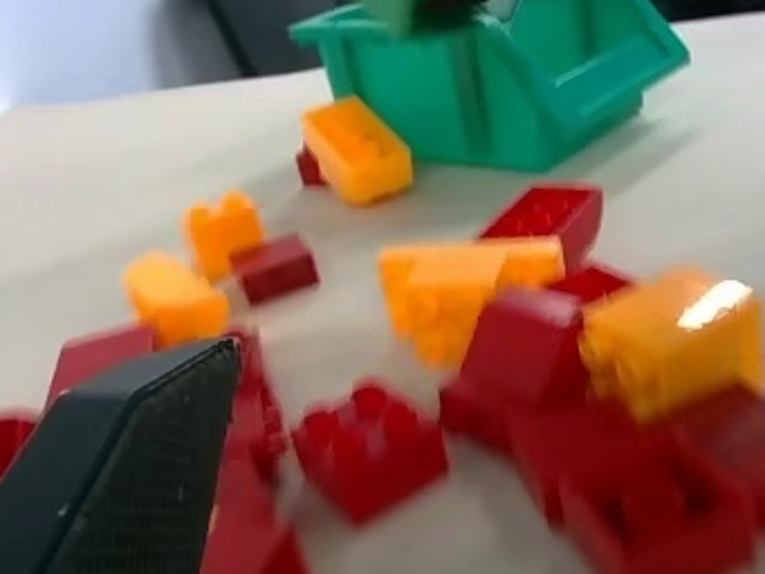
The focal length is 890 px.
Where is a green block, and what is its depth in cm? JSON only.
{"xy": [514, 93], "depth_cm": 43.4}
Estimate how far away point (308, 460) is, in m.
0.243
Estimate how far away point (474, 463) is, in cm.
25.1
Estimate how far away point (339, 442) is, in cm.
23.2
